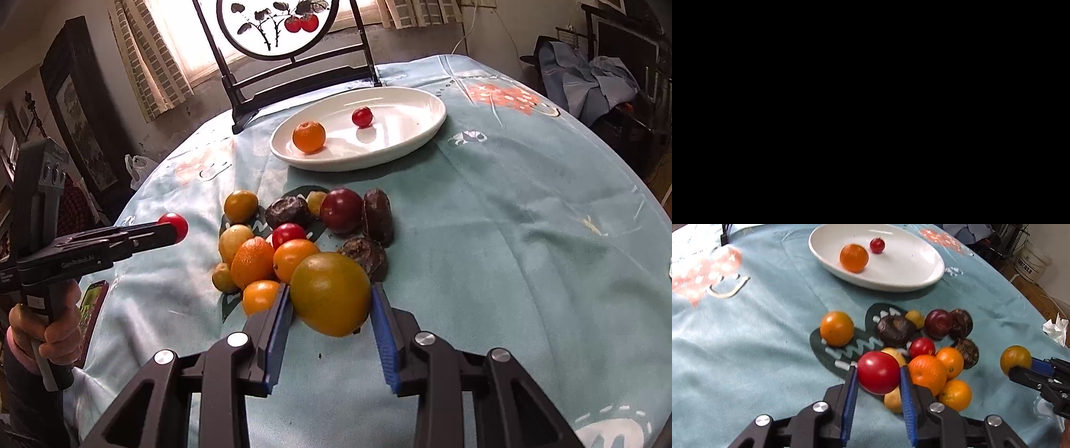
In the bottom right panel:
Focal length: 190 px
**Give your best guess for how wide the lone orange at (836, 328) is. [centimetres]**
3.9 cm

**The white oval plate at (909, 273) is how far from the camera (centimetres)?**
34.6 cm

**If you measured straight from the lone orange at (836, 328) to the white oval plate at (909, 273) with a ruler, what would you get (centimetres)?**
20.2 cm

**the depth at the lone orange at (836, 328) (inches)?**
7.9 in

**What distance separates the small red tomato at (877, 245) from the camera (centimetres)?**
35.3 cm

